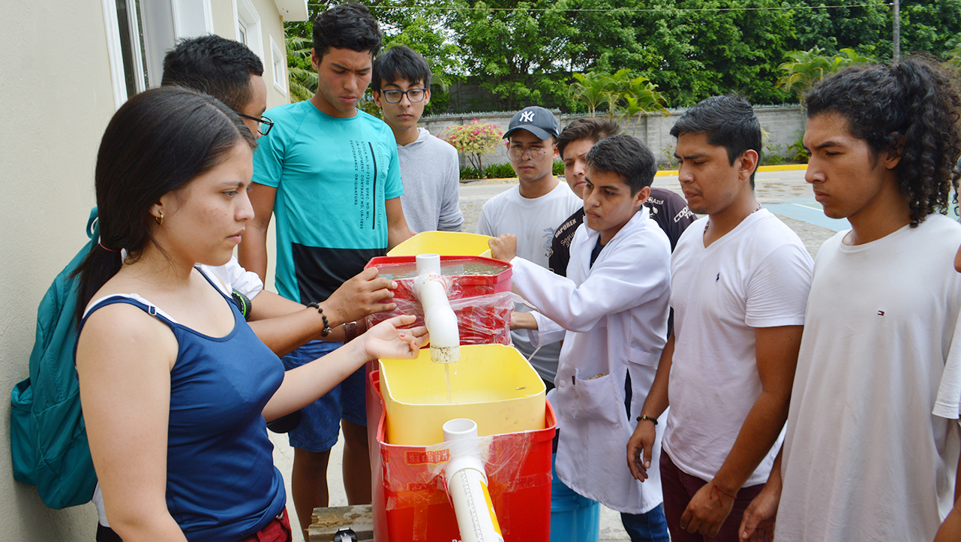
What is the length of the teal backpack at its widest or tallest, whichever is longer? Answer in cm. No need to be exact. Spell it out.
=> forty-two centimetres
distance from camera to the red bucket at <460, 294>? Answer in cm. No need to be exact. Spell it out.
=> one hundred twelve centimetres
